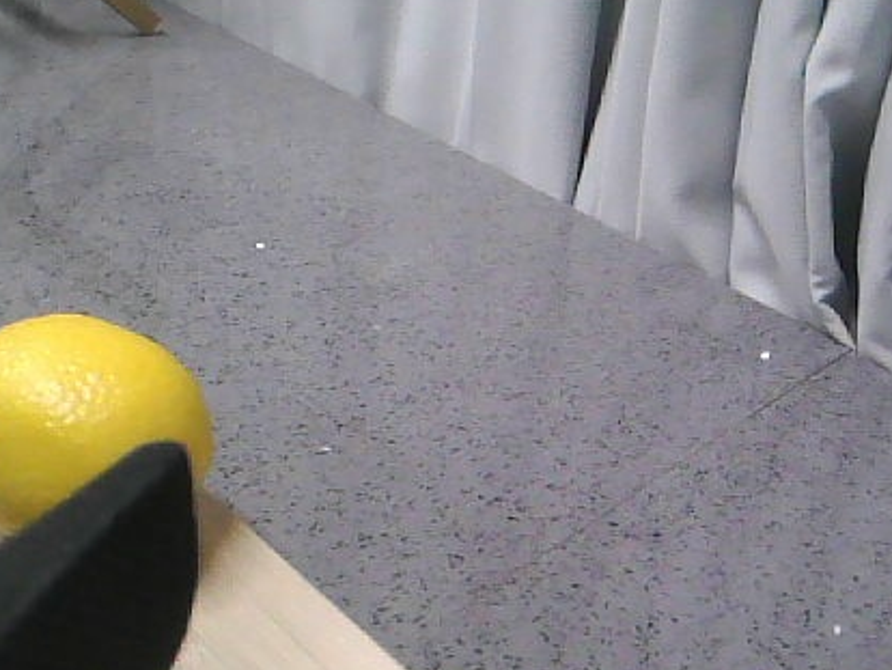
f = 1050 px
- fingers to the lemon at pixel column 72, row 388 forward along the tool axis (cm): 16
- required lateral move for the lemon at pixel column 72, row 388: left
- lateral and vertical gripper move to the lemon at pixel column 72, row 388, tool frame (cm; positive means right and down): -14, 8
